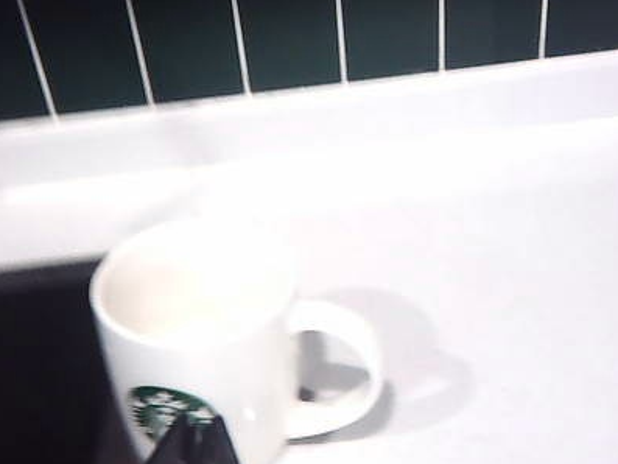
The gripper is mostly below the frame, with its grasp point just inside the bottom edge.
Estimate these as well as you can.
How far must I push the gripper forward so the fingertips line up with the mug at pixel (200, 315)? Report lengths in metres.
0.199 m
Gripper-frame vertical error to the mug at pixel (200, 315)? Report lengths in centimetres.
down 16.4 cm
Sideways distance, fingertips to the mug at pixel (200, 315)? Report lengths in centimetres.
left 3.2 cm
